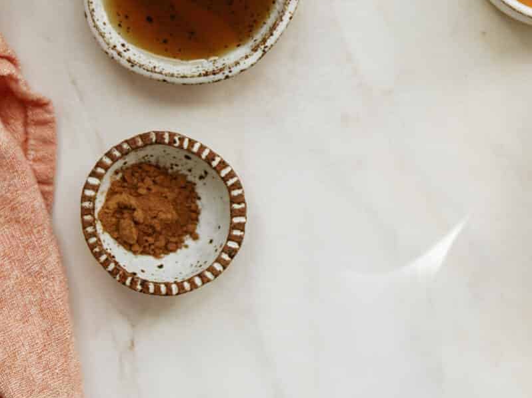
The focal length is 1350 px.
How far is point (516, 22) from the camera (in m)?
0.595
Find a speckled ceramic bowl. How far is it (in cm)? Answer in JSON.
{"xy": [191, 64], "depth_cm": 56.8}
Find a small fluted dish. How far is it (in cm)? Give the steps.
Pixel: (209, 229)
Endpoints: (140, 136), (197, 287)
Span in the image = sqrt((197 - 140)**2 + (287 - 136)**2) = 161 px
Physical span ~ 6.9 cm
Depth = focal length * physical span / span in the image = 1350 * 6.9 / 161 = 57.9 cm
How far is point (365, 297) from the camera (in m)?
0.588
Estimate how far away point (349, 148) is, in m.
0.590
